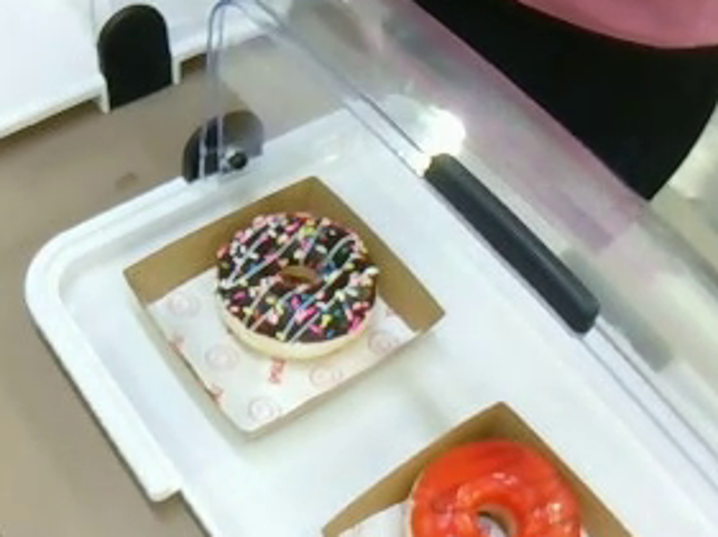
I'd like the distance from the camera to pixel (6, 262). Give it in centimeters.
55.4
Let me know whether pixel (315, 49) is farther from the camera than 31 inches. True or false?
False.
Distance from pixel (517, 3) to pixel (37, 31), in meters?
0.440
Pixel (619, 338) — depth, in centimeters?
33.5
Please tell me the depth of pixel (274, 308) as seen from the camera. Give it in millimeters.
515
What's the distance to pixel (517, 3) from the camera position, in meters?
0.850
